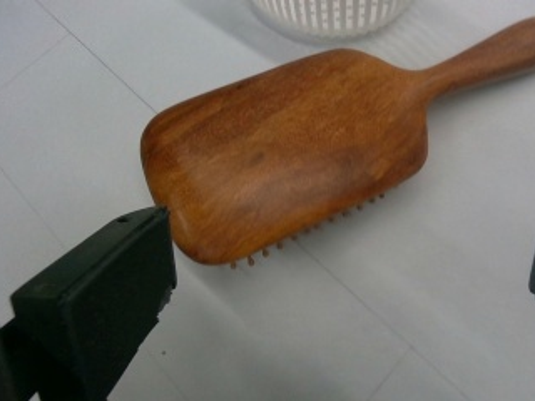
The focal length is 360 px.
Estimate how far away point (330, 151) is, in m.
0.16
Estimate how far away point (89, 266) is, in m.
0.06
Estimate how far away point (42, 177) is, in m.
0.22
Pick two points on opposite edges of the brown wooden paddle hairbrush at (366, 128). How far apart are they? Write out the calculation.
True size ≈ 7.7 cm
Endpoints: (328, 52), (396, 187)
Apparent size = √((396 − 328)² + (187 − 52)²) = 151 px
